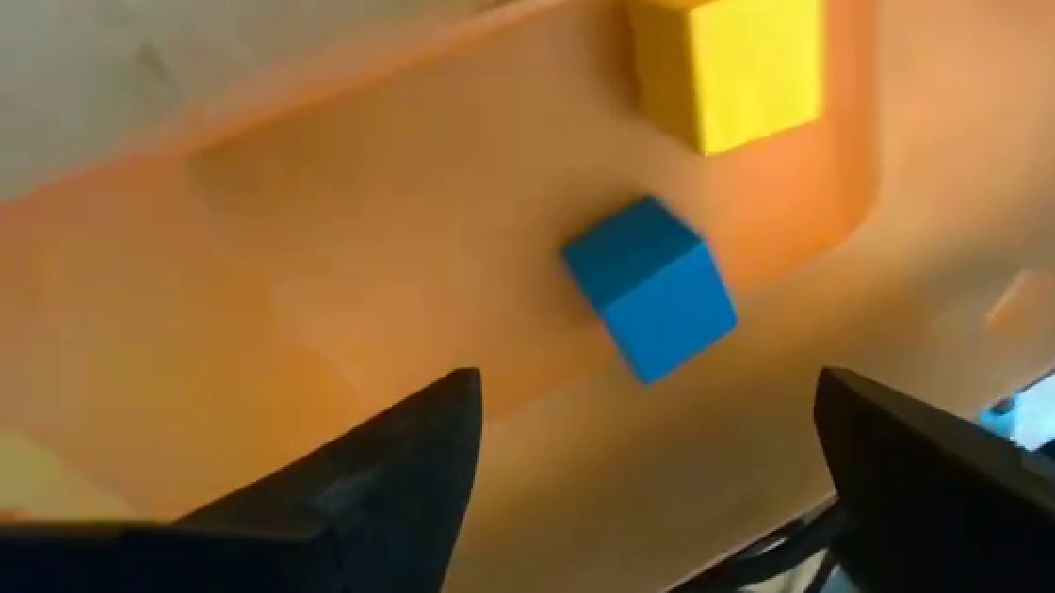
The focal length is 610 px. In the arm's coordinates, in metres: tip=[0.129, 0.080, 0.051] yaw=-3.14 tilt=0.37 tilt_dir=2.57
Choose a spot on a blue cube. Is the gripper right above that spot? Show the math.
Blue cube: pixel (649, 292)
Going straight down, the gripper lands at: (588, 279)
Error right in the picture ≈ 0.012 m
Error up in the picture ≈ -0.001 m
Picture right, in the arm's axes = (cos(yaw), sin(yaw)) = (cos(-3.14), sin(-3.14)) = (-1.000, -0.002)
Picture up, in the arm's axes = (-sin(yaw), cos(yaw)) = (0.002, -1.000)
Move = error right · picture right + error up · picture up = 0.012 · (-1.000, -0.002) + (-0.001) · (0.002, -1.000) = (-0.012, 0.001) m
Target = tip + move = (0.129, 0.080) + (-0.012, 0.001) = (0.117, 0.081) m
Distance to move = √((-0.012)² + 0.001²) = 0.012 m
Lined up (within 0.02 m)? 0.012 < 0.02, so yes
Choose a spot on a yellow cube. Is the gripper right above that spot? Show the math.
Yellow cube: pixel (731, 53)
Going straight down, the gripper lands at: (588, 279)
Error right in the picture ≈ 0.025 m
Error up in the picture ≈ 0.051 m
Picture right, in the arm's axes = (cos(yaw), sin(yaw)) = (cos(-3.14), sin(-3.14)) = (-1.000, -0.002)
Picture up, in the arm's axes = (-sin(yaw), cos(yaw)) = (0.002, -1.000)
Move = error right · picture right + error up · picture up = 0.025 · (-1.000, -0.002) + 0.051 · (0.002, -1.000) = (-0.025, -0.051) m
Target = tip + move = (0.129, 0.080) + (-0.025, -0.051) = (0.104, 0.029) m
Distance to move = √((-0.025)² + (-0.051)²) = 0.057 m
Lined up (within 0.02 m)? 0.057 ≥ 0.02, so no
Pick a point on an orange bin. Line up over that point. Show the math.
Orange bin: pixel (377, 200)
Going straight down, the gripper lands at: (588, 279)
Error right in the picture ≈ -0.044 m
Error up in the picture ≈ 0.019 m
Picture right, in the arm's axes = (cos(yaw), sin(yaw)) = (cos(-3.14), sin(-3.14)) = (-1.000, -0.002)
Picture up, in the arm's axes = (-sin(yaw), cos(yaw)) = (0.002, -1.000)
Move = error right · picture right + error up · picture up = -0.044 · (-1.000, -0.002) + 0.019 · (0.002, -1.000) = (0.044, -0.019) m
Target = tip + move = (0.129, 0.080) + (0.044, -0.019) = (0.173, 0.061) m
Distance to move = √(0.044² + (-0.019)²) = 0.048 m
Lined up before the move (within 0.02 m)? 0.048 ≥ 0.02, so no
